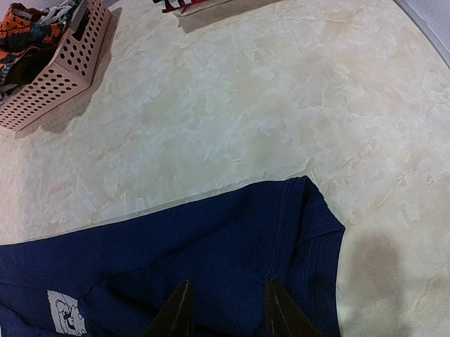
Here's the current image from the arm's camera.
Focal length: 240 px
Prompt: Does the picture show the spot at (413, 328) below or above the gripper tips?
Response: In the picture, the spot at (413, 328) is below the gripper tips.

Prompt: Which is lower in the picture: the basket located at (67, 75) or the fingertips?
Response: In the picture, the fingertips appear lower than the basket located at (67, 75).

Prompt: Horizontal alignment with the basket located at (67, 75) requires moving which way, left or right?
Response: Relative to the gripper, the basket located at (67, 75) is on the left.

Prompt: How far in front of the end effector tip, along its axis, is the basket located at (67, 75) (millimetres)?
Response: Along where the gripper points, the separation between its tips and the basket located at (67, 75) is 238 millimetres.

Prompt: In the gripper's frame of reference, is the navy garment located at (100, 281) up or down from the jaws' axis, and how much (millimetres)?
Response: The gripper's vertical error to the navy garment located at (100, 281), expressed in its own frame, is 100 millimetres down.

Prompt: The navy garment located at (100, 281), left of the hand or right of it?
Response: Horizontally, the navy garment located at (100, 281) is offset from the gripper to the left.

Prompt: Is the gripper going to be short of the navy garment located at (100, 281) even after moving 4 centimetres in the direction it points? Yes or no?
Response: Yes

